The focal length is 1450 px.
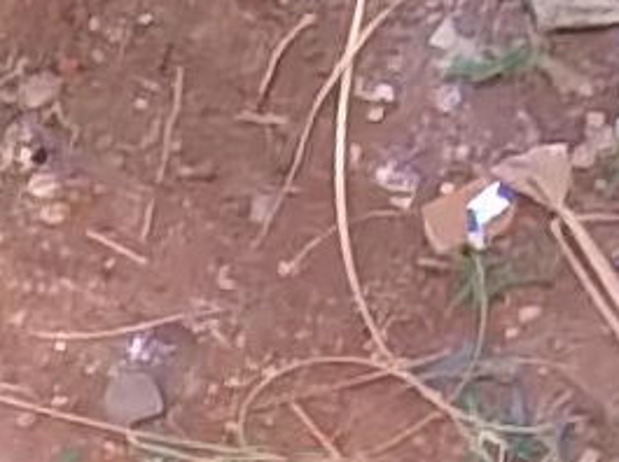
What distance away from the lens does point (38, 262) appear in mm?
928

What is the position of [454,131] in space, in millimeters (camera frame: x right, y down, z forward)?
(98, -67, 981)

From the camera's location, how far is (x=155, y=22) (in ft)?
3.26

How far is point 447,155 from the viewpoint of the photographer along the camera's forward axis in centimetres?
97.3

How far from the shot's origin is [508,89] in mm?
996

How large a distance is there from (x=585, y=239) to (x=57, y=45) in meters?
0.37

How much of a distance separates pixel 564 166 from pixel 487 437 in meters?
0.21

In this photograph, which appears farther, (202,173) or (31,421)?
(202,173)

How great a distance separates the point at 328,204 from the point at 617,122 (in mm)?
211

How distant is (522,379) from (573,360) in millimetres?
37

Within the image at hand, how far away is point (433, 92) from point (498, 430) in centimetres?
25.5

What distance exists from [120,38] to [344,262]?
22.2 centimetres

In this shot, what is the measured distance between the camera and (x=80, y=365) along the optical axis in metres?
0.89

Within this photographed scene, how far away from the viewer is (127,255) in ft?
3.05

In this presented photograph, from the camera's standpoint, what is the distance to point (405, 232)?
3.072ft

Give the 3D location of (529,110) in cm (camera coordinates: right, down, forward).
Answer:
(15.0, -8.3, 98.8)

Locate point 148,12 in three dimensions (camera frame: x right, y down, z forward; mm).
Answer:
(-107, -146, 995)

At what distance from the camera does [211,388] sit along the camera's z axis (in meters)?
0.88

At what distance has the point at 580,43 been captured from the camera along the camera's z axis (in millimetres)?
1014
